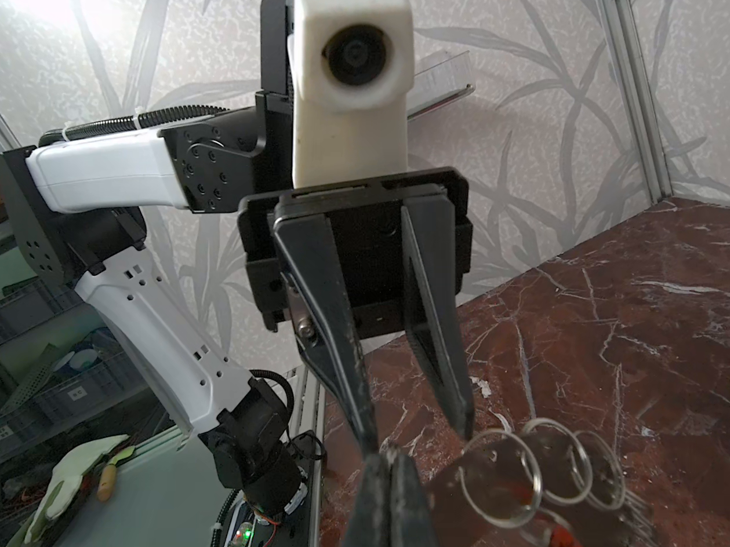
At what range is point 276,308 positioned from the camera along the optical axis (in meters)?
0.192

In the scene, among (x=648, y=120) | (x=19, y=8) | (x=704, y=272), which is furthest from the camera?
(x=648, y=120)

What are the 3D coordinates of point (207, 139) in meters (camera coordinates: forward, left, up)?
(0.245, 0.098, 0.079)

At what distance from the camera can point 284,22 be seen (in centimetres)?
20.6

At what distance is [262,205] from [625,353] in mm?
460

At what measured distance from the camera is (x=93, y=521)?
2.253 feet

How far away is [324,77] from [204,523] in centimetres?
60.3

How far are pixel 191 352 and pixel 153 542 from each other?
0.319 metres

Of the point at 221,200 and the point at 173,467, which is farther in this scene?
the point at 173,467

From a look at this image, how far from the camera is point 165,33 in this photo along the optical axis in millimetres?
633

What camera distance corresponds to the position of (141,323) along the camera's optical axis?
408 mm

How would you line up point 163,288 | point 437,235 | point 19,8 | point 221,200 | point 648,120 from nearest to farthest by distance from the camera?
1. point 437,235
2. point 221,200
3. point 163,288
4. point 19,8
5. point 648,120

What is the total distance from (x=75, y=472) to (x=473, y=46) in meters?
1.015

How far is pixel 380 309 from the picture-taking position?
18.4 centimetres

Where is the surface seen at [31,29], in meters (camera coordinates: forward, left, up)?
(0.620, 0.521, 0.362)

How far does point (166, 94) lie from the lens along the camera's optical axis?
660 millimetres

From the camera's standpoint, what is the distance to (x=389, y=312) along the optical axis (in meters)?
0.186

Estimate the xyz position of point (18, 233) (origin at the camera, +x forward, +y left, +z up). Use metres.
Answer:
(0.362, 0.306, 0.035)

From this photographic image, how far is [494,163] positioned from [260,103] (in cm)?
59.8

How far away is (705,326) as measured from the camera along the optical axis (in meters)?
0.423

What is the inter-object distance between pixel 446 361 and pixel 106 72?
0.765 metres

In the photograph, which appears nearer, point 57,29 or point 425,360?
point 425,360

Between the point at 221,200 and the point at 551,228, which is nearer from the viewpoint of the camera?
the point at 221,200
